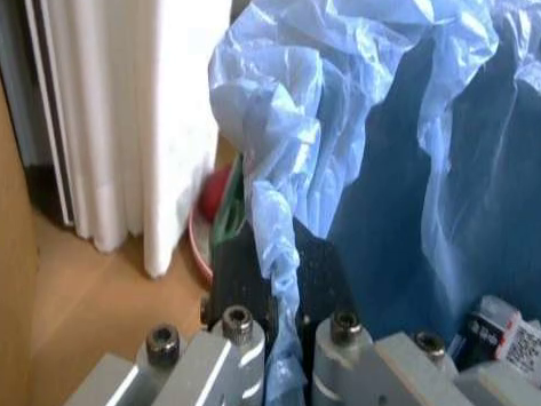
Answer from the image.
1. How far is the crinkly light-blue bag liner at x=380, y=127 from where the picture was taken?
~17.5 centimeters
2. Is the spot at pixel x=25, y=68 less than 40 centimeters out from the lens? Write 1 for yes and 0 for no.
0
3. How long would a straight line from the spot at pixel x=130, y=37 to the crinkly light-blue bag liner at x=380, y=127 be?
~30.8 centimeters
